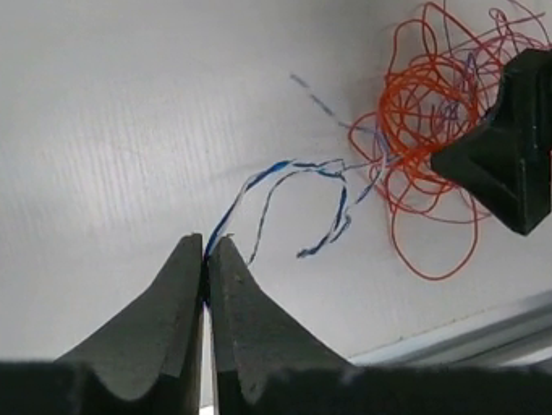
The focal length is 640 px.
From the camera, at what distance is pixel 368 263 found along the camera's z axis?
44.2cm

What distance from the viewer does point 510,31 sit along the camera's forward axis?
1.588 feet

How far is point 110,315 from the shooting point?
37.6 cm

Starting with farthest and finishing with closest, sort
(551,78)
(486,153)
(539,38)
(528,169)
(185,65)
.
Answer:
(539,38) → (185,65) → (486,153) → (528,169) → (551,78)

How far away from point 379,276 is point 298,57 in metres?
0.157

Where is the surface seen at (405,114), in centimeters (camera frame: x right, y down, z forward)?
(8.6, -6.4, 44.7)

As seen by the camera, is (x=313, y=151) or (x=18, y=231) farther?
(x=313, y=151)

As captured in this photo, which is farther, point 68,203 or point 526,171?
point 68,203

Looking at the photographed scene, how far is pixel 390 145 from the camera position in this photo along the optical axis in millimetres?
445

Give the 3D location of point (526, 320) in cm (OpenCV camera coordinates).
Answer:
(18.3, 8.3, 49.9)

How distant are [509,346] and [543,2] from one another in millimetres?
258

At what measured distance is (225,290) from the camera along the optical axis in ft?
0.345

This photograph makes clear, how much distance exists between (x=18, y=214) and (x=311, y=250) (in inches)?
7.35

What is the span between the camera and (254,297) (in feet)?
0.343

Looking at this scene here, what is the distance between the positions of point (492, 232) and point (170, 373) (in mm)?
443

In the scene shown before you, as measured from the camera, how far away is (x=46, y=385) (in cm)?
3.3

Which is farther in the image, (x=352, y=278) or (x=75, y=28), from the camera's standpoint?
(x=352, y=278)

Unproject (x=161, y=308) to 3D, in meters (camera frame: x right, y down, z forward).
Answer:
(-0.018, 0.016, 0.097)

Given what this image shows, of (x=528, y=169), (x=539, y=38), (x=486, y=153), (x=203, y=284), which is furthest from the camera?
(x=539, y=38)

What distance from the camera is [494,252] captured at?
0.484 m

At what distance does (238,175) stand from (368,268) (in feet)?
0.368

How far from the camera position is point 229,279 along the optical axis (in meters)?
0.111

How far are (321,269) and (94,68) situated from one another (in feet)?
0.637
